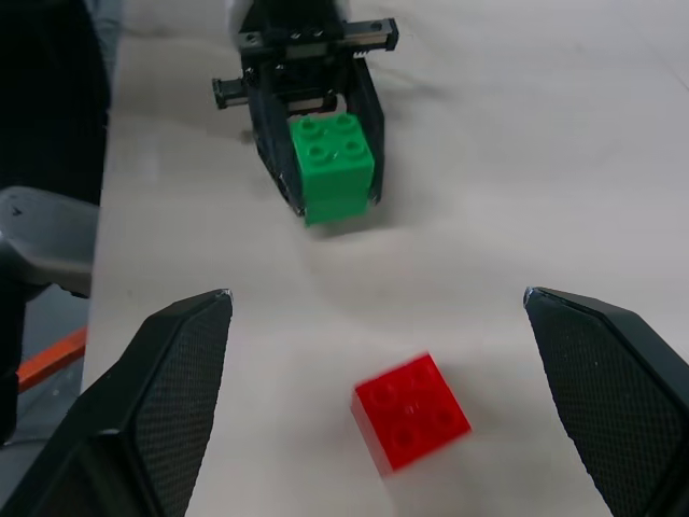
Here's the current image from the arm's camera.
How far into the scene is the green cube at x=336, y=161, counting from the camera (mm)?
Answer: Roughly 182 mm from the viewpoint.
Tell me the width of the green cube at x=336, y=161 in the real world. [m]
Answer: About 0.032 m.
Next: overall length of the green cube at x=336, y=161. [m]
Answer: Roughly 0.048 m at its longest.
